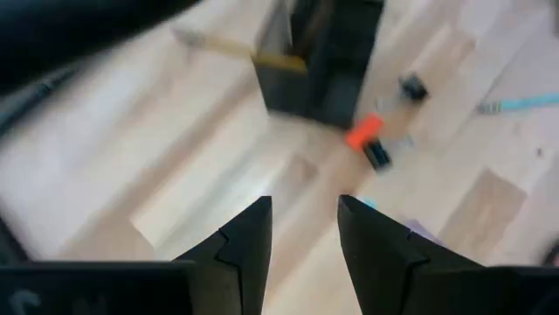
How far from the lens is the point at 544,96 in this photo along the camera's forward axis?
1.057ft

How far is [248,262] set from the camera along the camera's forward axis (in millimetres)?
63

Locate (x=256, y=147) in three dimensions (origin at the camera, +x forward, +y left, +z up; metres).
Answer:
(0.339, 0.030, 0.015)

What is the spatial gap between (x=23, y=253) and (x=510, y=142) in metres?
0.562

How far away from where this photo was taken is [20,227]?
1.100 ft

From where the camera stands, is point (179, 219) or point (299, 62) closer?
point (299, 62)

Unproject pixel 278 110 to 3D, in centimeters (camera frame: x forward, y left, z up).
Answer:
(34.7, 0.4, 6.0)

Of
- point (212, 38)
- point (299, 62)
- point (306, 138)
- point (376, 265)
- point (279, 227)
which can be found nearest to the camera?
point (376, 265)

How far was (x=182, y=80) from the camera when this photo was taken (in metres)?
0.384

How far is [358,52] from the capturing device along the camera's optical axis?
36.3 centimetres

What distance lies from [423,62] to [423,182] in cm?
15.7

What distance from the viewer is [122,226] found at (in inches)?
12.72

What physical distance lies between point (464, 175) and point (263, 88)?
236 mm

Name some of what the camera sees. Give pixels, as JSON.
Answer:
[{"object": "organizer", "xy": [323, 60]}]

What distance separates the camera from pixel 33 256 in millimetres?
321

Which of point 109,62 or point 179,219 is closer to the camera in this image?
point 179,219

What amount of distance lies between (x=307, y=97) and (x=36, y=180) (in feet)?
1.167

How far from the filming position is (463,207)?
29.2 cm
